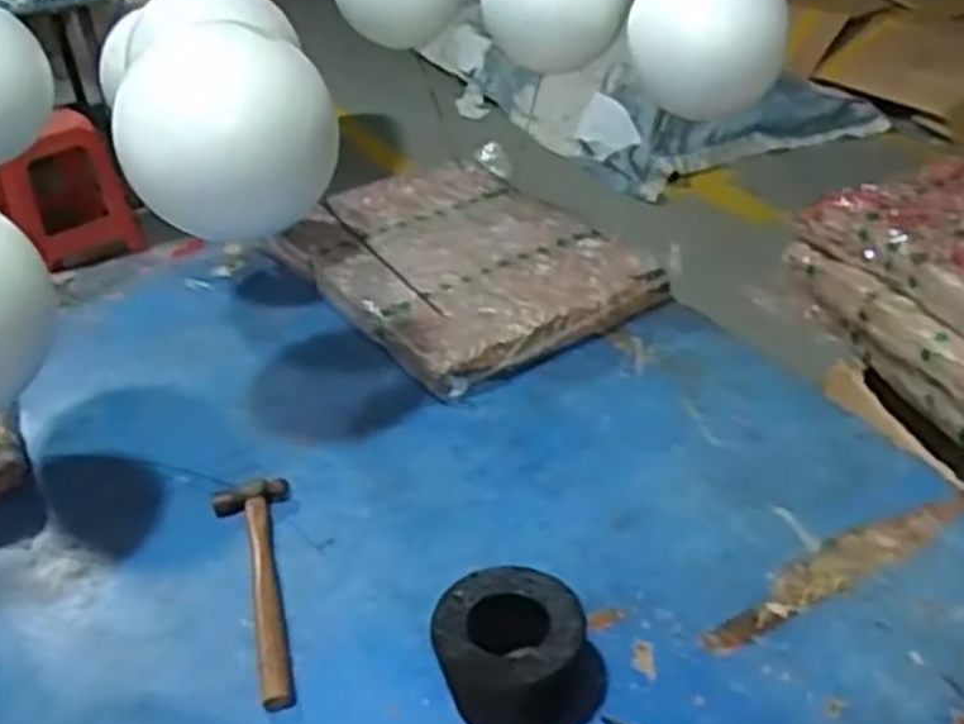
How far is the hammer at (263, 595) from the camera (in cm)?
91.9
